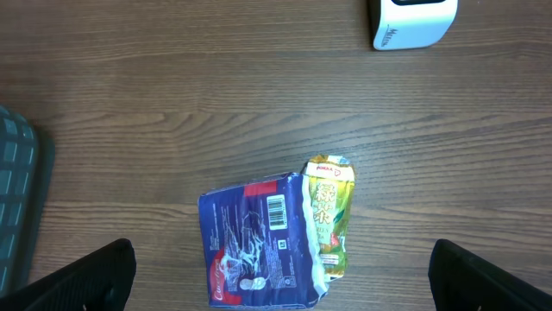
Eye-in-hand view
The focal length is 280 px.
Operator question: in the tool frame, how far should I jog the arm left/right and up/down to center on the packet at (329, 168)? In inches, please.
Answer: Move the gripper 2.4 in right and 3.4 in down.
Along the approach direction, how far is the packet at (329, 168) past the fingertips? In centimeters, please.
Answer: About 21.9 cm, forward only.
